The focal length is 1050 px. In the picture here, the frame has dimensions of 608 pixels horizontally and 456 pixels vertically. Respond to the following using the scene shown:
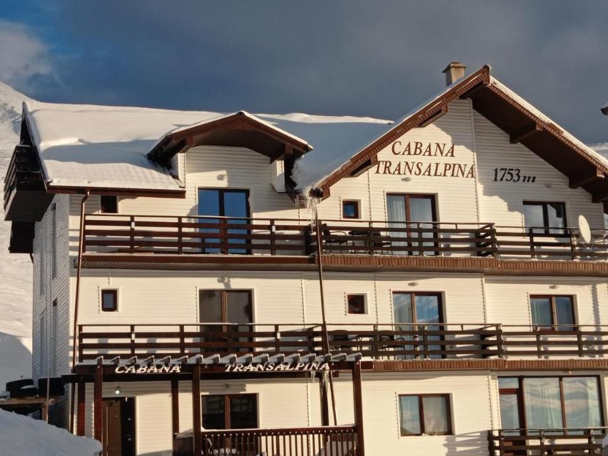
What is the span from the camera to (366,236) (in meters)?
29.1

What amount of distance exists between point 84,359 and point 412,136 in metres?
11.8

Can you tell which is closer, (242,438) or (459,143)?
(242,438)

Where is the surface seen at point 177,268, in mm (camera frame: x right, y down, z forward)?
(-3333, 1070, 27531)

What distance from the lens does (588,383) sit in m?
30.4

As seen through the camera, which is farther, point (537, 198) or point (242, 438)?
point (537, 198)

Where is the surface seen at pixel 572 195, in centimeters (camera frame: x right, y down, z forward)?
(817, -99, 3205)

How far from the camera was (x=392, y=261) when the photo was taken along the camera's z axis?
93.6 ft

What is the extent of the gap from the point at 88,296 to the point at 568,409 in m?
13.8

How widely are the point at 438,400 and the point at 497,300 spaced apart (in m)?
3.55

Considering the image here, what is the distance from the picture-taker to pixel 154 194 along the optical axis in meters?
26.5

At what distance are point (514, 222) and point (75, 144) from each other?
1301 centimetres

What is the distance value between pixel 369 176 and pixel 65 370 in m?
10.1

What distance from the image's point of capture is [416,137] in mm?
30687

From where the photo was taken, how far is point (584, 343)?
97.2 feet

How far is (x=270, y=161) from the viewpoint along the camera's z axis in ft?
96.1

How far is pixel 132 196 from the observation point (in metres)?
26.9

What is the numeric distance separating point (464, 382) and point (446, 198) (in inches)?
210

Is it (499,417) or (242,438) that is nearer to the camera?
(242,438)

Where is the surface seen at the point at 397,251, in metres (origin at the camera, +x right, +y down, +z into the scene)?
(2.62, 0.65, 29.41)

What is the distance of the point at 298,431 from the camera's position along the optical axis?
81.7 ft
